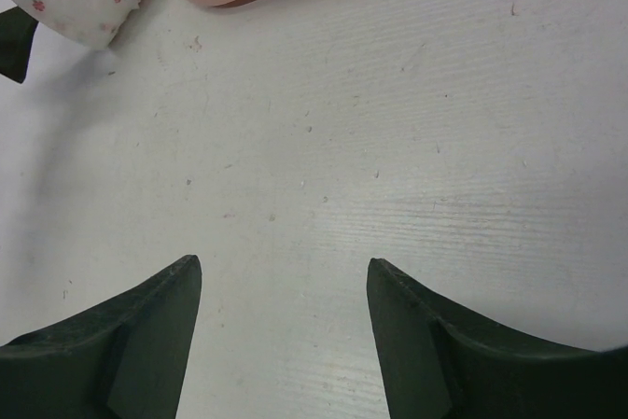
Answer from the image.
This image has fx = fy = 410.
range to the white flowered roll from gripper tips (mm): 368
